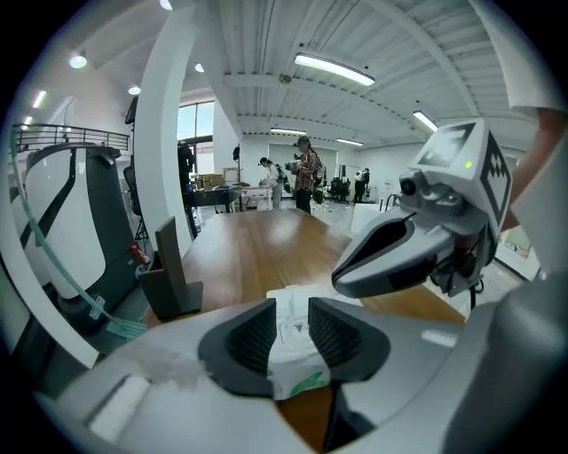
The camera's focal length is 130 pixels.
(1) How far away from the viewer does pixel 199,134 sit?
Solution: Depth: 450.6 centimeters.
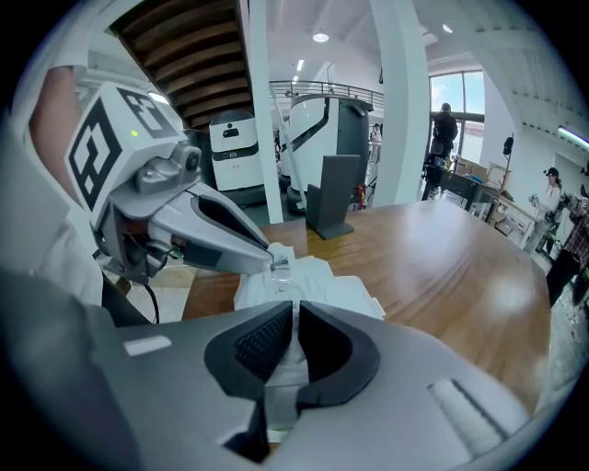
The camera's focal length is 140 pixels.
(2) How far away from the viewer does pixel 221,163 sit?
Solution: Depth: 128.1 centimeters.
